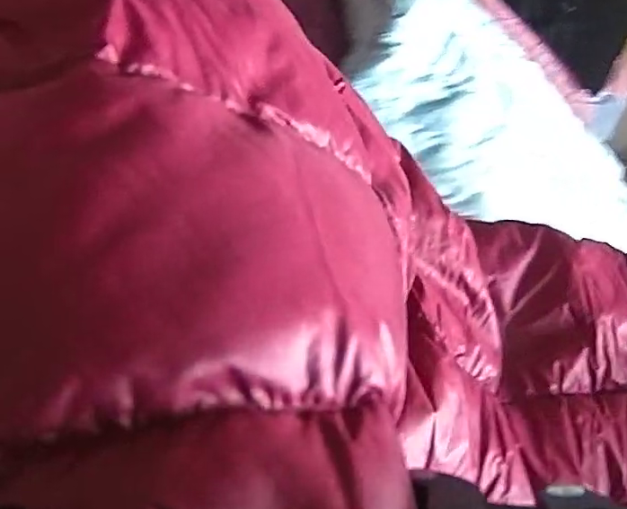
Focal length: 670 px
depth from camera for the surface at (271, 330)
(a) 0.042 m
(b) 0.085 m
b
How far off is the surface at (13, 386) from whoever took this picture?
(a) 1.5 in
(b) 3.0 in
b
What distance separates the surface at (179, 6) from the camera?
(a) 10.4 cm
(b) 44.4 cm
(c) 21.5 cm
a
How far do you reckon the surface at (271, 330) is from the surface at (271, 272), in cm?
0.9 cm
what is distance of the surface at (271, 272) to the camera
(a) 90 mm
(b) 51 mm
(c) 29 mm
a
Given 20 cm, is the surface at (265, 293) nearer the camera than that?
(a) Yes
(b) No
a
